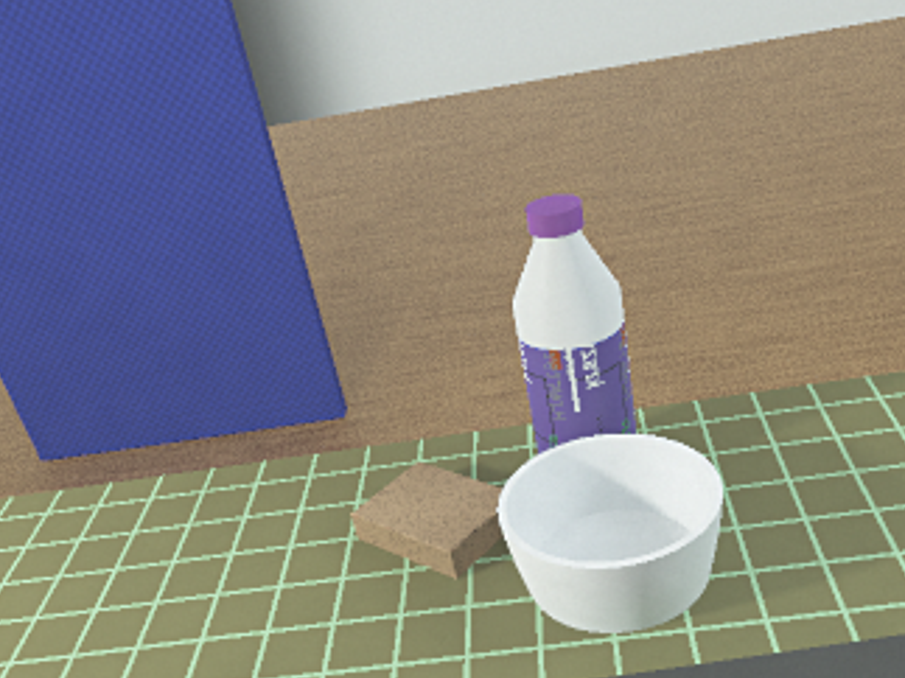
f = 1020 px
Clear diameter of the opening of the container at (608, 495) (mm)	108
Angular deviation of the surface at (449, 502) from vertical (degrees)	90
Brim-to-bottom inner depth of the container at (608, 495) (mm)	45
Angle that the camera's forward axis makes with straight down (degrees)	64
